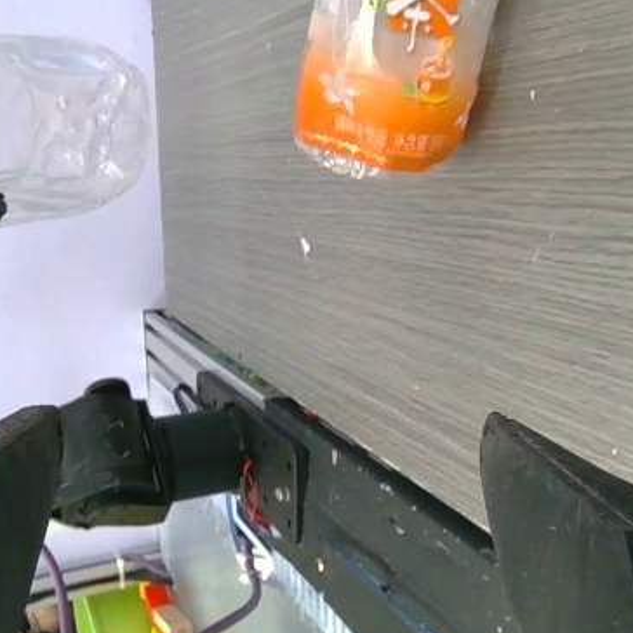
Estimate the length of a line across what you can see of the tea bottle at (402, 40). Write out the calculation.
Actual size ≈ 6.1 cm
Endpoints: (311, 21), (484, 58)
Apparent size = √((484 - 311)² + (58 - 21)²) = 177 px
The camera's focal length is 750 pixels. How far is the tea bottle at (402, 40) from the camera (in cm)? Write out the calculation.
Depth = focal length × actual size / apparent size = 750 × 6.1 / 177 = 25.8 cm
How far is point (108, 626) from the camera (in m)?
0.820
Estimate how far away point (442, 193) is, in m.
0.315
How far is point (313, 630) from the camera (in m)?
0.484
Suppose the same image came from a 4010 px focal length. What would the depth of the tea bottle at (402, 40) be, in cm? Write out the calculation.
Depth = focal length × actual size / apparent size = 4010 × 6.1 / 177 = 138.2 cm
